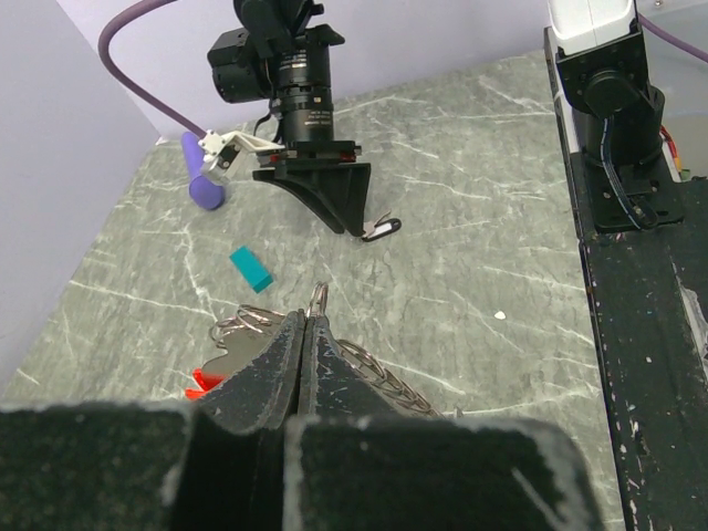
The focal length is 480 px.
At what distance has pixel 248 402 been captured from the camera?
3.17 inches

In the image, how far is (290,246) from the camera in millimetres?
595

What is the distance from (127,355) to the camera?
22.53 inches

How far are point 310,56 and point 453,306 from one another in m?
0.278

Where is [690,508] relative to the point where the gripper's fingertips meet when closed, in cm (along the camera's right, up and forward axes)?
(22.7, -13.6, 16.2)

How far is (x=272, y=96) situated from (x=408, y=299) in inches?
9.91

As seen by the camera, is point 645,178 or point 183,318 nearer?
point 645,178

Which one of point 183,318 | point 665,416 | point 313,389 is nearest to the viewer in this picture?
point 313,389

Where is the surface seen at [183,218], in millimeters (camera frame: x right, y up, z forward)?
(-261, 72, 716)

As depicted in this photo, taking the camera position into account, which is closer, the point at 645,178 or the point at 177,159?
the point at 645,178

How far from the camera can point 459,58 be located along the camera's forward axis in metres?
0.736

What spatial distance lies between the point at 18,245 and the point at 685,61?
881 millimetres

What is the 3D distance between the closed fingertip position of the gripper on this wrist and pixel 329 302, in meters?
0.370

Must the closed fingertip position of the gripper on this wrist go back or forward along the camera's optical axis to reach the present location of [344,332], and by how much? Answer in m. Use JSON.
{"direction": "forward", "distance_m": 0.337}

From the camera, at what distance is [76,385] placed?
0.570 metres

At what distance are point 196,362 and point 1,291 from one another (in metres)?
0.329

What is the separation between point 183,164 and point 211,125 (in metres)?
0.124

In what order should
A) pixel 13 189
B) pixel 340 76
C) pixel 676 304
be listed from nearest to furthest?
1. pixel 676 304
2. pixel 13 189
3. pixel 340 76

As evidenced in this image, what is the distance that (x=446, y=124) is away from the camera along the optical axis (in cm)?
64.0

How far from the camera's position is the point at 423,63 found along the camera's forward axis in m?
0.749

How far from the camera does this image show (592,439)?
1.164 feet

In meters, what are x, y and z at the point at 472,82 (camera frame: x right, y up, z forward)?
(0.166, 0.257, 0.679)

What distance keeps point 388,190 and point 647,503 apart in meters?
0.401

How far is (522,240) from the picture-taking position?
0.483m

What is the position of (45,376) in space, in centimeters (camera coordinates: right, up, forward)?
(-40.4, -14.6, 59.9)

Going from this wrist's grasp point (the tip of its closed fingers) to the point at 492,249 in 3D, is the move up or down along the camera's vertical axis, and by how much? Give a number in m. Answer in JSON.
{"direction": "up", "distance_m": 0.035}

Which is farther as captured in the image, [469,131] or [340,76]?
[340,76]
